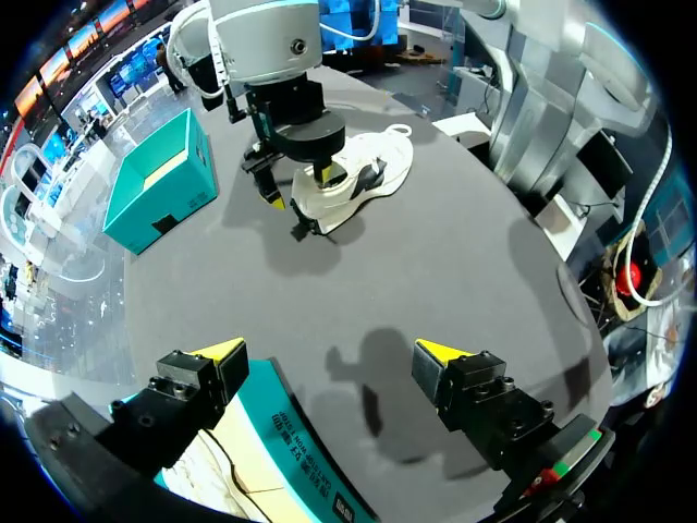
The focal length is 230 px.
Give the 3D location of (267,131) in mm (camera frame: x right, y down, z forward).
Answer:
(-78, -138, 210)

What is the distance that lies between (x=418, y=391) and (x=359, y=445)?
0.405 feet

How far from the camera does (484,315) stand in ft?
1.068

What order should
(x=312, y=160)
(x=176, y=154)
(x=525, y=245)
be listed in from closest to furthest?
(x=312, y=160) → (x=525, y=245) → (x=176, y=154)

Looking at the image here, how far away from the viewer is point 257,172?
255 millimetres

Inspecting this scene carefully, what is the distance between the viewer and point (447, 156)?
0.477 m

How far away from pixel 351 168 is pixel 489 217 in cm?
30.1

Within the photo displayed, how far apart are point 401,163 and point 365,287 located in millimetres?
253

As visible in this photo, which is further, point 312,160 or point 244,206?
point 244,206

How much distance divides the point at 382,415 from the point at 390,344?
0.114 m

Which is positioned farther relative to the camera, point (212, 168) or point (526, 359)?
point (212, 168)

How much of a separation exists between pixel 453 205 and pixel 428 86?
2.804 meters

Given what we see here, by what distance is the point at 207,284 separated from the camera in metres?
0.398

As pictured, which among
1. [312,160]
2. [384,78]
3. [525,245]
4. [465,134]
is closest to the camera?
[312,160]

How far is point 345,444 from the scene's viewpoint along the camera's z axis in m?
0.267

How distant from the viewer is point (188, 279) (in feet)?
1.337

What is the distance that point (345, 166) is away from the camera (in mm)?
355

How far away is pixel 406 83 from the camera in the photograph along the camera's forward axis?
7.086ft

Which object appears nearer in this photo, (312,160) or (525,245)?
(312,160)

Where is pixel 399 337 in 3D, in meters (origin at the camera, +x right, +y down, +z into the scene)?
(0.090, 0.118, 0.331)

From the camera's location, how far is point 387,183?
1.386 ft

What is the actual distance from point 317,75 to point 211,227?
803mm

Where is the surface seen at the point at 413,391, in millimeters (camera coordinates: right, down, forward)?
(110, 198, 293)
